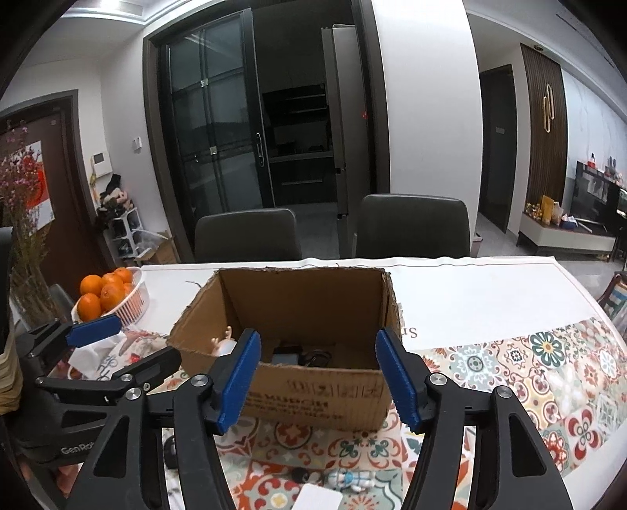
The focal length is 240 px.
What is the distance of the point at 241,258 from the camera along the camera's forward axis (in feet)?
2.34

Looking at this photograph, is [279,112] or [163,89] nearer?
[163,89]

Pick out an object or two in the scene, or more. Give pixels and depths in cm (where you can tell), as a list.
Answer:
- open cardboard box [314, 392]: 19.4 cm
- white card [318, 498]

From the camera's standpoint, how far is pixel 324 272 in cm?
29.9

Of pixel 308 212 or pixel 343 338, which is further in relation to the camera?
pixel 308 212

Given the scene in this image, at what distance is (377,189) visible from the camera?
4.516ft

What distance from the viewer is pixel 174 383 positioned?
321 mm

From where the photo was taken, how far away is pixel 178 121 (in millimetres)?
1231

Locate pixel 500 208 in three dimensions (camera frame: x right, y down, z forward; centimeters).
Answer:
(230.7, -77.8, 233.3)

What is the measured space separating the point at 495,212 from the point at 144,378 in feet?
11.43

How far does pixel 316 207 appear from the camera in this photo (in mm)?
3307

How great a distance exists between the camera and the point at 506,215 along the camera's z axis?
219.9cm

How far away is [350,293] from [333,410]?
5.85 inches

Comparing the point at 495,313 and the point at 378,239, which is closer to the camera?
the point at 495,313

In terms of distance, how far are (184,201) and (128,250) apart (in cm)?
61.5

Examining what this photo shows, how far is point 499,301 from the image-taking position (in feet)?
1.33

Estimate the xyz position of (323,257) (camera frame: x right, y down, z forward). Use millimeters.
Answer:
(53, -106, 2076)

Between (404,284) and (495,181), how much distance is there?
3.05 m
